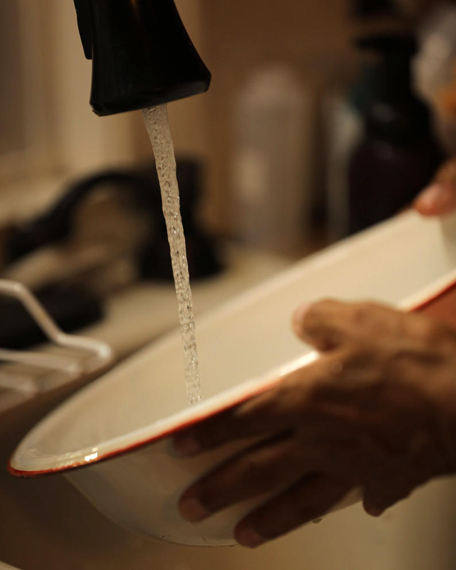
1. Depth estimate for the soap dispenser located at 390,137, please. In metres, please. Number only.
0.939
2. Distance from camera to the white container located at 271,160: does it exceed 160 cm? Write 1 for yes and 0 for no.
0
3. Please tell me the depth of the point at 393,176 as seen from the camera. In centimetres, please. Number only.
94.1
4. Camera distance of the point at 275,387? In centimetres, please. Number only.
50.1
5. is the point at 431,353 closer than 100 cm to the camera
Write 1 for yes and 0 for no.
1
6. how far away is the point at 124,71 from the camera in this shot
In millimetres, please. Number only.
498
